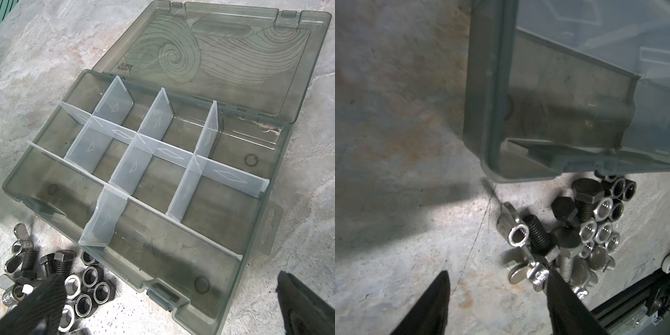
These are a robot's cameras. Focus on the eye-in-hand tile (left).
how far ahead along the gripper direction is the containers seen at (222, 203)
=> 5.4 inches
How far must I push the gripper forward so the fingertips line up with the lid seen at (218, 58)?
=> 11.9 inches
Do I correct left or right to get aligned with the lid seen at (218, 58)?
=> right
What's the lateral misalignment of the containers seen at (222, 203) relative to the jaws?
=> right 2.5 inches
